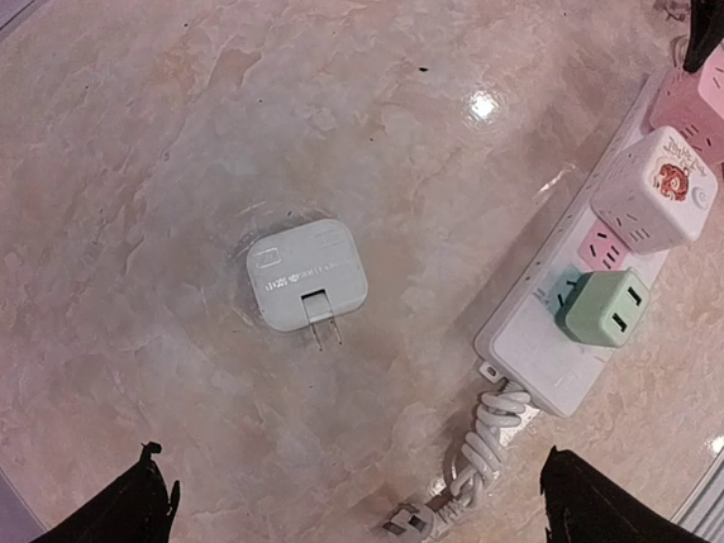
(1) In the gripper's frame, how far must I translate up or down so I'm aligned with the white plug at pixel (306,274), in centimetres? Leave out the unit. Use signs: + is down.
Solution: 3.2
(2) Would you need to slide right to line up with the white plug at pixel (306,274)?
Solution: no
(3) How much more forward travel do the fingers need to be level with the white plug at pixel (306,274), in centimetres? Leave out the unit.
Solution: 16.9
